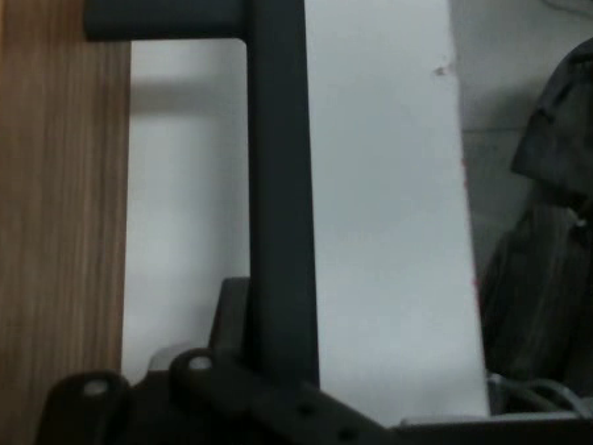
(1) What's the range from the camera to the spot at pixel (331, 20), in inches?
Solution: Around 10.6 inches
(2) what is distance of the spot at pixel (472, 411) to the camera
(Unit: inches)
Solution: Around 9.2 inches
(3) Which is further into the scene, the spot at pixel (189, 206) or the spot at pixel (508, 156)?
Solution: The spot at pixel (508, 156)
